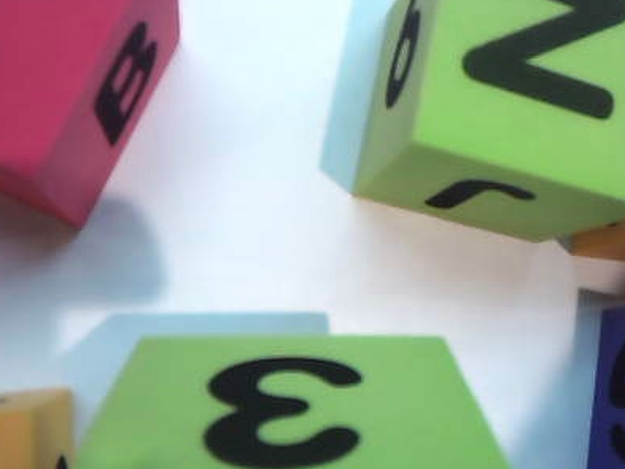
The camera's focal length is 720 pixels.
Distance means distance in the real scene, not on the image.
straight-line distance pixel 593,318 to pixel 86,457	14.1 cm
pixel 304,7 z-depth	18.1 cm
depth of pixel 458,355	17.5 cm
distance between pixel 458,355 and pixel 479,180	5.3 cm
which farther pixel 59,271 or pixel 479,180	pixel 59,271
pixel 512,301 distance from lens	17.9 cm
